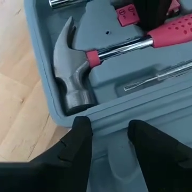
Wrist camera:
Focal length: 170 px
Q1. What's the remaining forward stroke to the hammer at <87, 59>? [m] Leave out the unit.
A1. 0.020

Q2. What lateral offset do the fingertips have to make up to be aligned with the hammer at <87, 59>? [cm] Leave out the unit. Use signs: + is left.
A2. 1.8

